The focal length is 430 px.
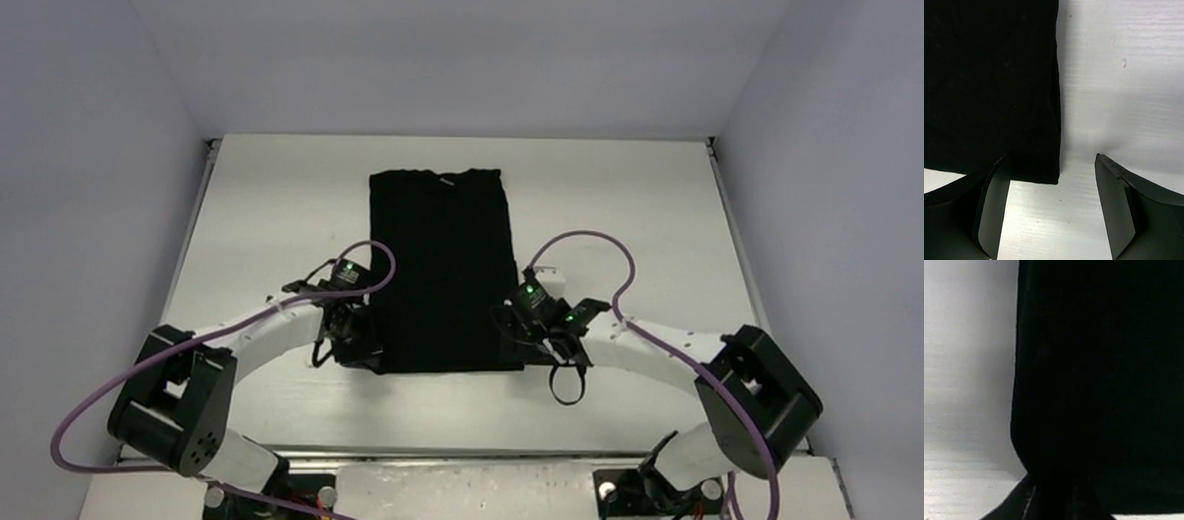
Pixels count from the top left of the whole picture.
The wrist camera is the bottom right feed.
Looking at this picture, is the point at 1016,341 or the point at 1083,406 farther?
the point at 1083,406

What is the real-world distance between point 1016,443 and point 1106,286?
0.055 m

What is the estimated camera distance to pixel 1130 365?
0.139 metres

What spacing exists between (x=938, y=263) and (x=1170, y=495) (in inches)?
4.76

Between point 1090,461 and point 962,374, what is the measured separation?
0.057 meters

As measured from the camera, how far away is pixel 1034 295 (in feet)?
0.394

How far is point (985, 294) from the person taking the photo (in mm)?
110

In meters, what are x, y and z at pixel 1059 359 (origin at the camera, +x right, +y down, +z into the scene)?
(0.002, -0.009, 0.131)

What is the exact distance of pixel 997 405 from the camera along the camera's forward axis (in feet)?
0.423

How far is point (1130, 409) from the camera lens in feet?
0.481

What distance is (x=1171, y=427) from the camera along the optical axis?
15.3cm

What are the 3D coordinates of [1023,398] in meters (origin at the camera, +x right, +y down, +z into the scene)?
(-0.009, 0.003, 0.132)

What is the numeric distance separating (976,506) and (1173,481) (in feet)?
0.248

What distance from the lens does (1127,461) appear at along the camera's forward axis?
15.5 cm

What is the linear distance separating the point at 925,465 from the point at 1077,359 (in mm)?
58

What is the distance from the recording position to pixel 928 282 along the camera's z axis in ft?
0.346

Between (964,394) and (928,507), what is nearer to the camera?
(964,394)

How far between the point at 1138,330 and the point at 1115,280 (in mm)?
18

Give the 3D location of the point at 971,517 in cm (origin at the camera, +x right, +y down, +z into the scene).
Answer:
(-3.0, 4.6, 15.3)

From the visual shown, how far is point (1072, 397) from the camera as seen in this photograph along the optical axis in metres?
0.139
